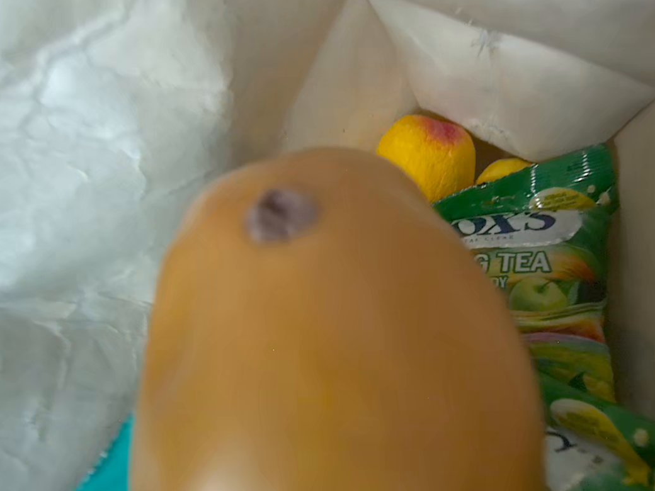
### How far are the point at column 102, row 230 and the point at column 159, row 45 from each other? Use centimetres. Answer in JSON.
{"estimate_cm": 6.4}

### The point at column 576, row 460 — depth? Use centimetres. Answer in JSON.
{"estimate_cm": 10.4}

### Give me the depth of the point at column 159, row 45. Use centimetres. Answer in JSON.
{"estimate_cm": 13.6}

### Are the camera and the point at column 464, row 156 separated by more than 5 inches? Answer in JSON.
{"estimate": true}

